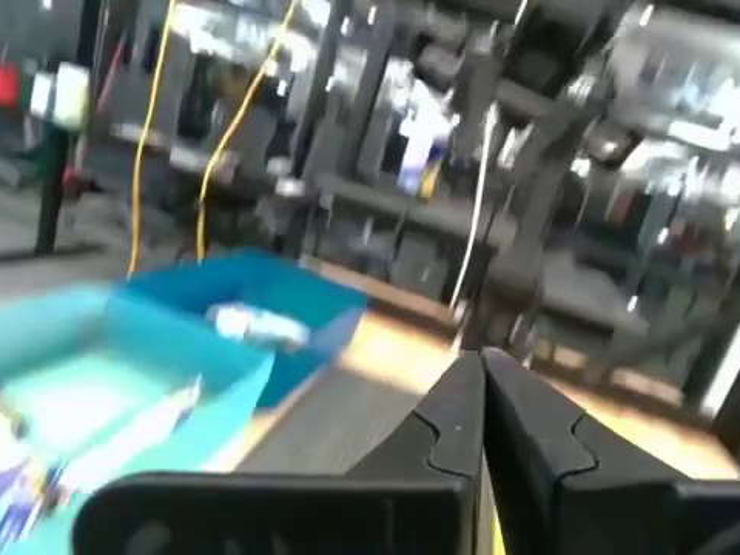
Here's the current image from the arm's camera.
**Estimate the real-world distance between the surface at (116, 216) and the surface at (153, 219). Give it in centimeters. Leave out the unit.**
24.8

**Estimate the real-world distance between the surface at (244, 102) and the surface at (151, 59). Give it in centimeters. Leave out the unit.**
75.1

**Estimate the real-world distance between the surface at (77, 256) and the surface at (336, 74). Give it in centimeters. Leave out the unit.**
206.4

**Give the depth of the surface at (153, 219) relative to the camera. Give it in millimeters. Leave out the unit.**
3887

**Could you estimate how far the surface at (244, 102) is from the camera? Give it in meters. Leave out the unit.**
3.686

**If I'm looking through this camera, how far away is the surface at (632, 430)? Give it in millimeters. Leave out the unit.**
631

